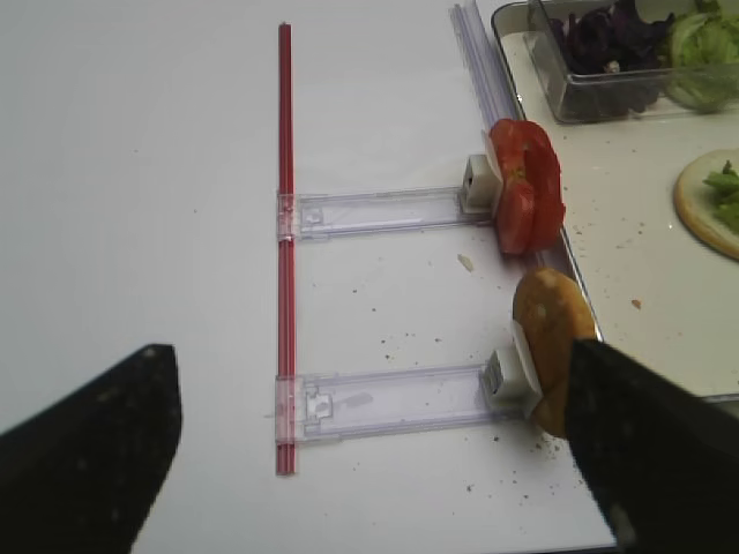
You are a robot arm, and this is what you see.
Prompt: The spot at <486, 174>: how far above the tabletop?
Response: approx. 4.6 cm

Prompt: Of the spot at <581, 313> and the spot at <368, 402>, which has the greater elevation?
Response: the spot at <581, 313>

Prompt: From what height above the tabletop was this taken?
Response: approx. 32.8 cm

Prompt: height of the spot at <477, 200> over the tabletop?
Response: approx. 2.2 cm

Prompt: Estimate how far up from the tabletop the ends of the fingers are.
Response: approx. 21.1 cm

